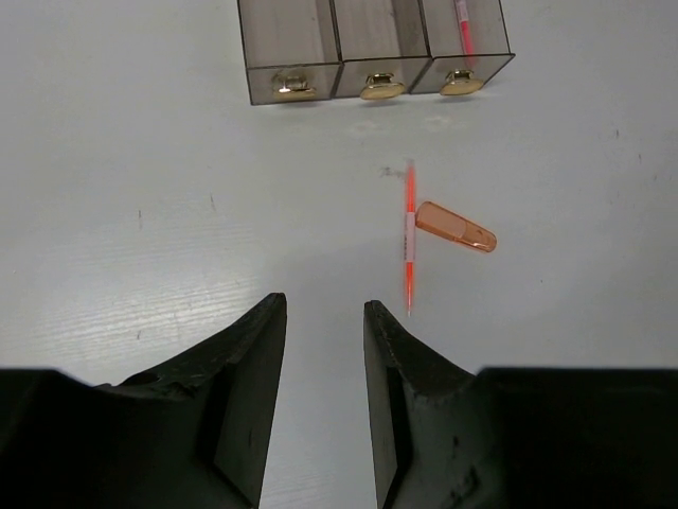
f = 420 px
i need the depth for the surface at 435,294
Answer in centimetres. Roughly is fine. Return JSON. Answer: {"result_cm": 41}
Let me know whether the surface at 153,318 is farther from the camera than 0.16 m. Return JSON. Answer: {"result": true}
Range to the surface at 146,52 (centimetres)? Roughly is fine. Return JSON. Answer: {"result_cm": 38}
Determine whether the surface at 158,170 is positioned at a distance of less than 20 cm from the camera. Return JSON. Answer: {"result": false}
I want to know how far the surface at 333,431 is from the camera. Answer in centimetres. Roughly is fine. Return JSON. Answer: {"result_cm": 38}
